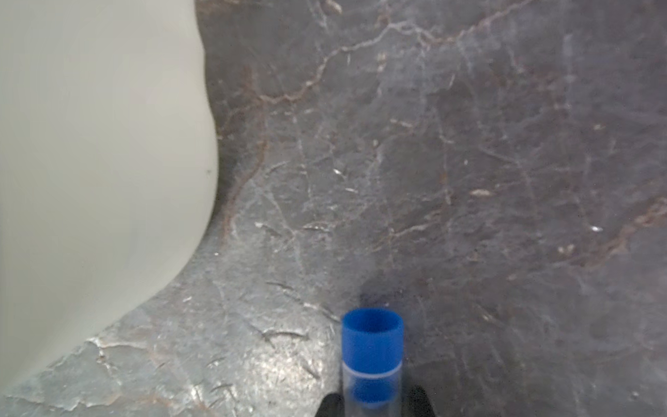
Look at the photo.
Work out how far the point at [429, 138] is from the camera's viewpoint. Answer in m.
0.087
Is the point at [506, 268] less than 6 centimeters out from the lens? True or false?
False
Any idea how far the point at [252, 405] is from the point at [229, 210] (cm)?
5.7
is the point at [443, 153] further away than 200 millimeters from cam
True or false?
False
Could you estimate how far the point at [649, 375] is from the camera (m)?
0.078
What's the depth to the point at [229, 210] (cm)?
10.3
